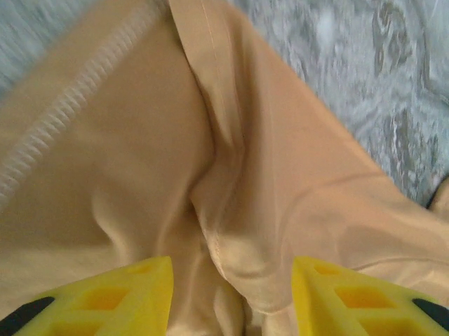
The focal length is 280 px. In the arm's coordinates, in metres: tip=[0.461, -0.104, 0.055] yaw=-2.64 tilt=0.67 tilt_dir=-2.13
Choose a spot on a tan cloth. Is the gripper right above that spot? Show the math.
Tan cloth: at (186, 148)
Going straight down, the gripper lands at: (189, 240)
Gap right in the image ≈ 0.000 m
Gap up in the image ≈ 0.040 m
Image right, in the arm's axes = (cos(yaw), sin(yaw)) = (cos(-2.64), sin(-2.64)) = (-0.877, -0.481)
Image up, in the arm's axes = (-sin(yaw), cos(yaw)) = (0.481, -0.877)
Move = gap right × image right + gap up × image up = 0.000 × (-0.877, -0.481) + 0.040 × (0.481, -0.877) = (0.019, -0.035) m
New position = tip + move = (0.461, -0.104) + (0.019, -0.035) = (0.480, -0.139) m
Length of the move = √(0.019² + (-0.035)²) = 0.040 m
Lined up (within 0.02 m)? 0.040 ≥ 0.02, so no
